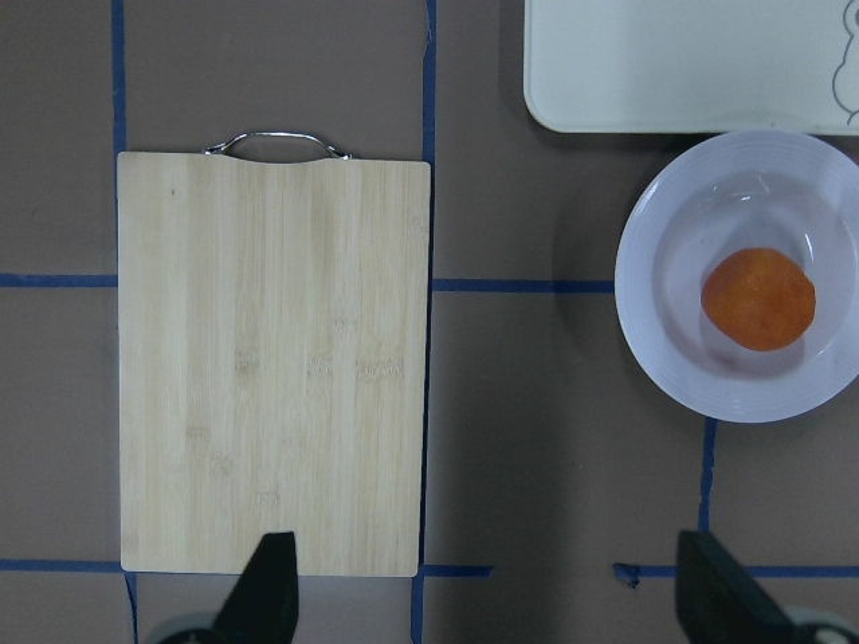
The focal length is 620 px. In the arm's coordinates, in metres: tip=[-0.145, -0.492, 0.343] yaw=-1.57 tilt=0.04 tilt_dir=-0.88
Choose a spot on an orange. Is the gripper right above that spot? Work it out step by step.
Orange: pixel (759, 301)
Where the gripper would land: (440, 356)
Gap right in the picture ≈ 0.226 m
Gap up in the picture ≈ 0.044 m
Picture right, in the arm's axes = (cos(yaw), sin(yaw)) = (cos(-1.57), sin(-1.57)) = (0.001, -1.000)
Picture up, in the arm's axes = (-sin(yaw), cos(yaw)) = (1.000, 0.001)
Move = gap right * picture right + gap up * picture up = 0.226 * (0.001, -1.000) + 0.044 * (1.000, 0.001) = (0.044, -0.226) m
New position = tip + move = (-0.145, -0.492) + (0.044, -0.226) = (-0.101, -0.718) m
Length of the move = sqrt(0.044^2 + (-0.226)^2) = 0.230 m
Lined up (within 0.02 m)? 0.230 >= 0.02, so no
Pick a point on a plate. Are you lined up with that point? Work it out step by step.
Plate: pixel (771, 188)
Where the gripper would land: (440, 356)
Gap right in the picture ≈ 0.259 m
Gap up in the picture ≈ 0.129 m
Picture right, in the arm's axes = (cos(yaw), sin(yaw)) = (cos(-1.57), sin(-1.57)) = (0.001, -1.000)
Picture up, in the arm's axes = (-sin(yaw), cos(yaw)) = (1.000, 0.001)
Move = gap right * picture right + gap up * picture up = 0.259 * (0.001, -1.000) + 0.129 * (1.000, 0.001) = (0.129, -0.259) m
New position = tip + move = (-0.145, -0.492) + (0.129, -0.259) = (-0.016, -0.751) m
Length of the move = sqrt(0.129^2 + (-0.259)^2) = 0.289 m
Lined up (within 0.02 m)? 0.289 >= 0.02, so no
